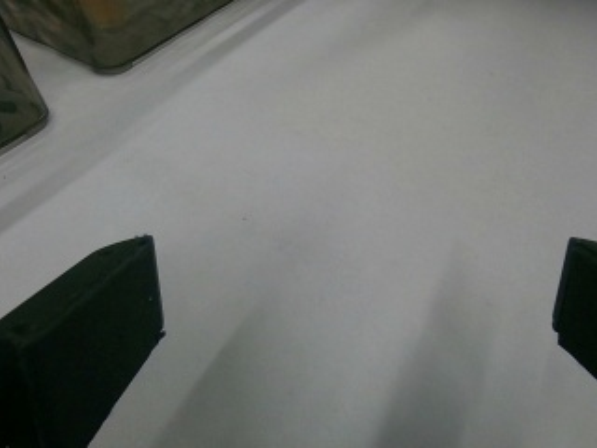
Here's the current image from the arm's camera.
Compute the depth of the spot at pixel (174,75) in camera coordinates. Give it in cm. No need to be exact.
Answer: Estimated at 19 cm.
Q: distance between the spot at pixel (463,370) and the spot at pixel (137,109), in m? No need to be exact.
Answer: Just about 0.16 m.
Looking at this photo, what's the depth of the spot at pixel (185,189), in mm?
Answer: Roughly 153 mm.
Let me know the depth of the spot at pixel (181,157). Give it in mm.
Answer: Somewhere near 162 mm.
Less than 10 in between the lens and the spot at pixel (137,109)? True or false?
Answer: true
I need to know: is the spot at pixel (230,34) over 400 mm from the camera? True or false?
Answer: false
